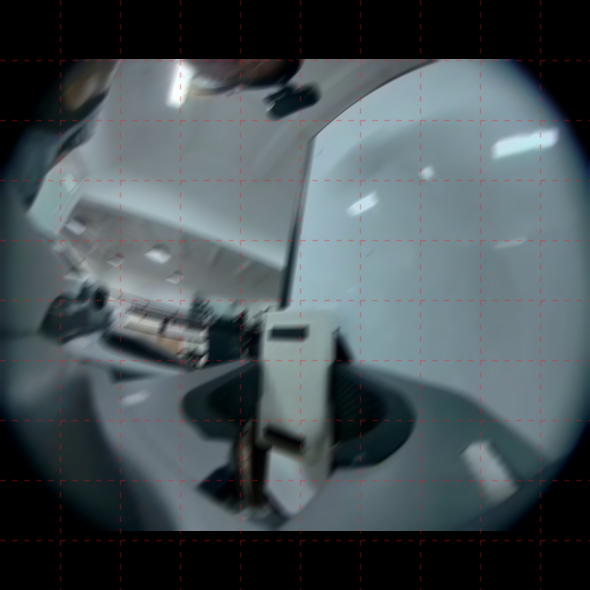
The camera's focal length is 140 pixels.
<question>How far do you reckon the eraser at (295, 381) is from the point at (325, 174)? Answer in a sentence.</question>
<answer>The direct distance between the eraser at (295, 381) and the point at (325, 174) works out to 0.356 meters.</answer>
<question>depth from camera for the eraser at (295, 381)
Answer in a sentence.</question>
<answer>Measured from the camera, the eraser at (295, 381) is 0.084 meters away.</answer>
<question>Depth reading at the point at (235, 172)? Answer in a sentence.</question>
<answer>The point at (235, 172) has a depth from the camera of 1.682 meters.</answer>
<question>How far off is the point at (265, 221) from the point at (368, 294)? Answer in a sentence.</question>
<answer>Between the point at (368, 294) and the point at (265, 221), the distance is 2.729 meters.</answer>
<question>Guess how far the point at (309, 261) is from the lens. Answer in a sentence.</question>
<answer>The distance from the camera to the point at (309, 261) comes out to 0.210 meters.</answer>
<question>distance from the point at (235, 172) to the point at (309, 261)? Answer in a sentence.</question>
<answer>As the crow flies, the point at (235, 172) to the point at (309, 261) is 2.516 meters.</answer>
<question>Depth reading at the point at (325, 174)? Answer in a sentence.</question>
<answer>Relative to the camera, the point at (325, 174) sits at a depth of 0.244 meters.</answer>
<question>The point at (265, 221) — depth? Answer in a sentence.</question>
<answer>From the look of it, the point at (265, 221) is 2.435 meters from the camera.</answer>
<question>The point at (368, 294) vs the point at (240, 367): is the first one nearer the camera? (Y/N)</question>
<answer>N.</answer>
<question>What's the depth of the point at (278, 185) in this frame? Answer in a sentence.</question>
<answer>Seen from the camera, the point at (278, 185) lies at a depth of 2.066 meters.</answer>
